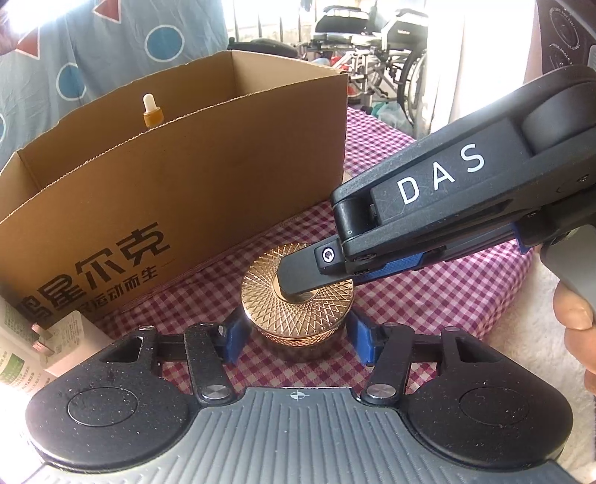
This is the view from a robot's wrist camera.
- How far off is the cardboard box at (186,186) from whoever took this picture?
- Roughly 148mm.
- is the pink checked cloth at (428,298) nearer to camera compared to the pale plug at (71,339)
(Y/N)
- N.
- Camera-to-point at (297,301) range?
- Roughly 120mm.
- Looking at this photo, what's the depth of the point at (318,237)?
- Roughly 205mm.
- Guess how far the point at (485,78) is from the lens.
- Roughly 695mm.
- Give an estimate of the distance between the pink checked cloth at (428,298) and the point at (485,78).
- Roughly 1008mm.
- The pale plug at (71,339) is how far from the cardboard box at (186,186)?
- Roughly 111mm.
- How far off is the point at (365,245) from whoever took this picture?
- Roughly 62mm.
